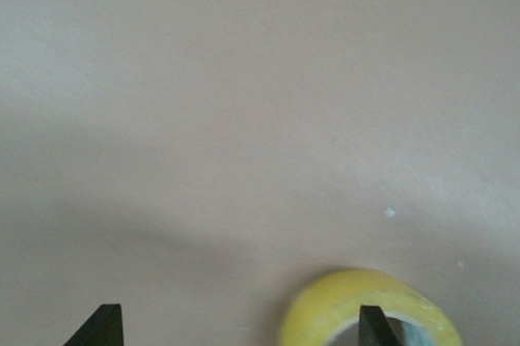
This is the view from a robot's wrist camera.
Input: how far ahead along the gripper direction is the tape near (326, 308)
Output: 76 millimetres.
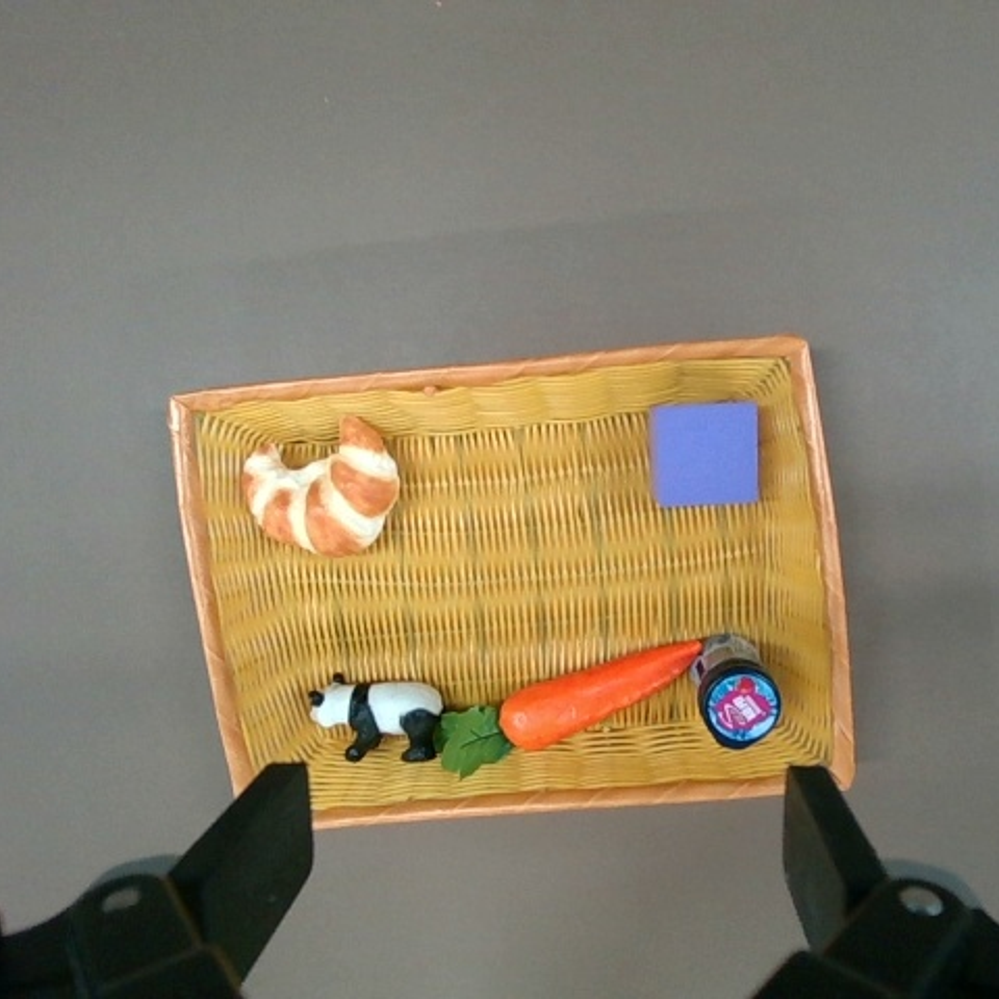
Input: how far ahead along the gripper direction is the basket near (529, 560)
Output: 389 millimetres.
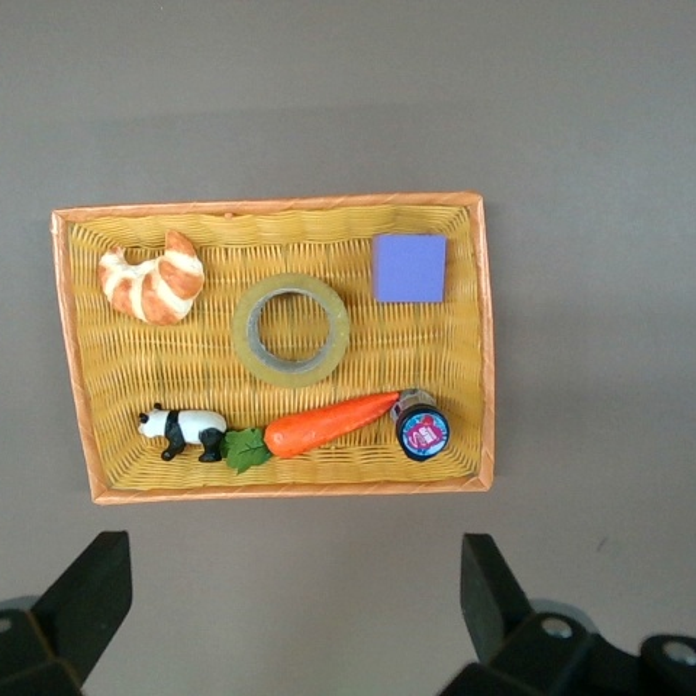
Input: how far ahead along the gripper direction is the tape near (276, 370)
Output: 382 millimetres.
